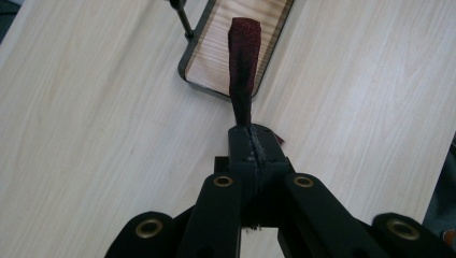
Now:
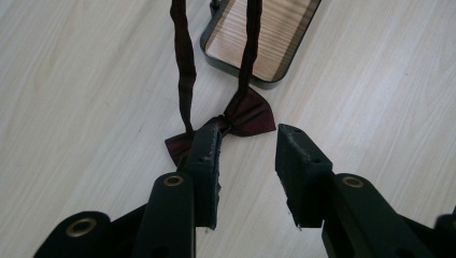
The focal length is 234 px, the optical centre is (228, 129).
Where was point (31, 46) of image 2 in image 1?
[33, 83]
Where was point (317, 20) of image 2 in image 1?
[287, 37]
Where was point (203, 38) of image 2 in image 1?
[181, 64]
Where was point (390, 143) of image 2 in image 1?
[363, 147]
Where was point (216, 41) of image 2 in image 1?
[195, 66]
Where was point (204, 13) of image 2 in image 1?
[183, 40]
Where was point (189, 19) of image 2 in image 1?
[170, 46]
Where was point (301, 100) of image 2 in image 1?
[277, 113]
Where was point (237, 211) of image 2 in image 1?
hidden
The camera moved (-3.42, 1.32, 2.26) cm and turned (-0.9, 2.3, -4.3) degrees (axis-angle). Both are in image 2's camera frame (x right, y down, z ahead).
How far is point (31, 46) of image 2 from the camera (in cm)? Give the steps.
In image 1: (33, 83)
Lens distortion: small
With the camera's turn undone = (33, 83) rotated by (0.9, -2.3, 4.3) degrees = (20, 62)
Parallax in y = 62 - 46 = 16 px
Pixels from centre = 62 - 129 = -67 px
Depth = (focal length * move down - pixels from centre * move ahead) / parallax = (234 * 1.32 - (-67) * 2.26) / 16 = (308.88 - (-151.42)) / 16 = 460.3 / 16 = 28.8 cm
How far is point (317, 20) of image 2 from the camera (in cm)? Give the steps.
In image 1: (287, 37)
Lens distortion: small
With the camera's turn undone = (287, 37) rotated by (0.9, -2.3, 4.3) degrees = (284, 38)
Parallax in x = 284 - 317 = -33 px
Pixels from centre = 284 - 228 = 56 px
Depth = (focal length * move right - pixels from centre * move ahead) / parallax = (234 * (-3.42) - 56 * 2.26) / (-33) = (-800.28 - 126.56) / (-33) = -926.84 / (-33) = 28.1 cm
